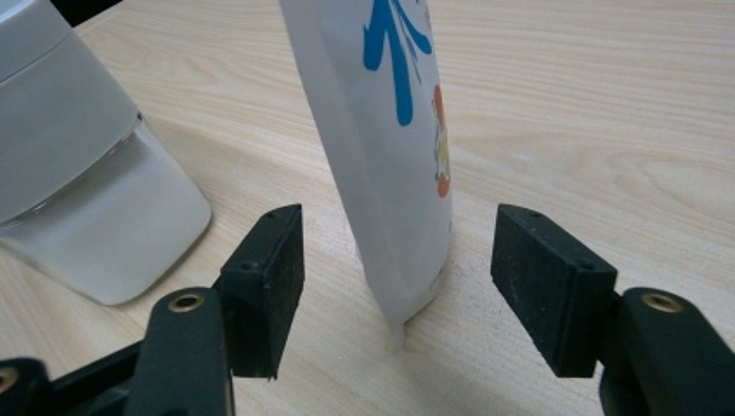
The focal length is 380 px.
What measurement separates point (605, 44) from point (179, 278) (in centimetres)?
28.6

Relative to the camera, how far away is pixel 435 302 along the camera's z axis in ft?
0.498

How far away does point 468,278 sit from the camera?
155 mm

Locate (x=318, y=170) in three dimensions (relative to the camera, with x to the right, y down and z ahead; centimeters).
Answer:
(-2.7, -2.1, 21.2)

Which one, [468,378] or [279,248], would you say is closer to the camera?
[279,248]

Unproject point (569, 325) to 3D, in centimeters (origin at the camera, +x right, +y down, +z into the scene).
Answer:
(3.8, 2.2, 7.1)

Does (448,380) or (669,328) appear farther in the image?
(448,380)

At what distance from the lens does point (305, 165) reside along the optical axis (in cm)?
21.7

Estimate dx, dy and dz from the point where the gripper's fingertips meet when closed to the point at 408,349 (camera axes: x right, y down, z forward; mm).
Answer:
(7, 47, 30)

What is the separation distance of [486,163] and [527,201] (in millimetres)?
31

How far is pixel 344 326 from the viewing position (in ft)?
0.499

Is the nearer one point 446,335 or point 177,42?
point 446,335

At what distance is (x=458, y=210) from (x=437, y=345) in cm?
6.4

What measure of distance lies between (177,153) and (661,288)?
0.267m

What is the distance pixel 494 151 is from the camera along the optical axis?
0.646 feet

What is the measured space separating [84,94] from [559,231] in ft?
0.507

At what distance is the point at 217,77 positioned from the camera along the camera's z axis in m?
0.303

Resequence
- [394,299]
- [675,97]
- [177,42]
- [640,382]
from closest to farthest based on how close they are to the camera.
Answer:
[640,382], [394,299], [675,97], [177,42]

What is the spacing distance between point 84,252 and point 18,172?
4.3cm

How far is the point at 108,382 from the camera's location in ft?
0.198

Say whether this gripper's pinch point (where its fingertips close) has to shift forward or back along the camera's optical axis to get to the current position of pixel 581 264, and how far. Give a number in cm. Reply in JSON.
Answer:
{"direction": "back", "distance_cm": 4.2}

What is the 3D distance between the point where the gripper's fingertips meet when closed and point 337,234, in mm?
73

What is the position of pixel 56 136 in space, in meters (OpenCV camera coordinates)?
(-0.104, -0.024, 0.125)

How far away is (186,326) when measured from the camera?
60mm

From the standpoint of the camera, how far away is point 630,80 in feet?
0.698

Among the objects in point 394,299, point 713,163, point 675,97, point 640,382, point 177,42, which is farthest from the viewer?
point 177,42

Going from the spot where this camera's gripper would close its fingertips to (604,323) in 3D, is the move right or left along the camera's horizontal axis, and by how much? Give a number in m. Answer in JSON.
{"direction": "right", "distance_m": 0.036}
